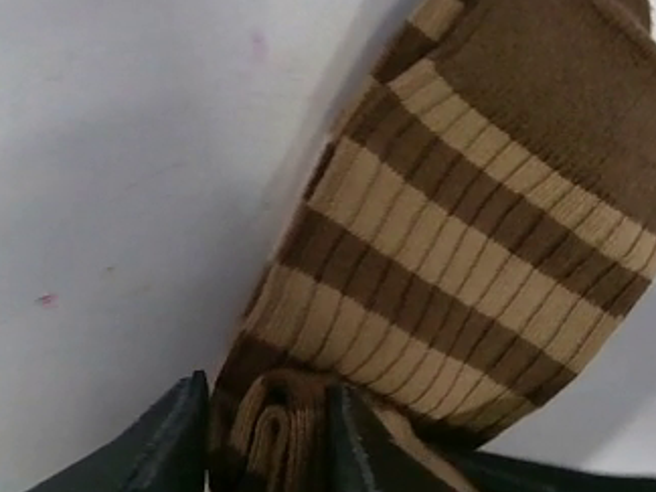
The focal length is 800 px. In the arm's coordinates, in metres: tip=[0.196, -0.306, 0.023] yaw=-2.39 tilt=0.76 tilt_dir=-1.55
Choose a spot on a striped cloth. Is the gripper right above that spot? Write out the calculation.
Striped cloth: at (484, 223)
Spot straight below the gripper: (267, 398)
Gap right in the picture ≈ 0.044 m
Gap up in the picture ≈ 0.030 m
Picture right, in the arm's axes = (cos(yaw), sin(yaw)) = (cos(-2.39), sin(-2.39)) = (-0.731, -0.683)
Picture up, in the arm's axes = (-sin(yaw), cos(yaw)) = (0.683, -0.731)
Move = gap right × picture right + gap up × picture up = 0.044 × (-0.731, -0.683) + 0.030 × (0.683, -0.731) = (-0.012, -0.052) m
Goal = tip + move = (0.196, -0.306) + (-0.012, -0.052) = (0.184, -0.358) m
Distance to move = √((-0.012)² + (-0.052)²) = 0.053 m
Lined up (within 0.02 m)? 0.053 ≥ 0.02, so no
